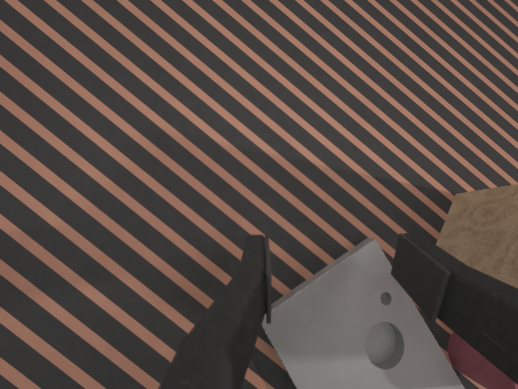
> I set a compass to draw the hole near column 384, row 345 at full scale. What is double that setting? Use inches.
Approximately 1 inch.
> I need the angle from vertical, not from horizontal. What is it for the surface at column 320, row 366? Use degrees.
Approximately 90°.
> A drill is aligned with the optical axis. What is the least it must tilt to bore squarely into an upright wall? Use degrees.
Approximately 77°.
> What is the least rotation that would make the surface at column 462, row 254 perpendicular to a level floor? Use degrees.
Approximately 0°.
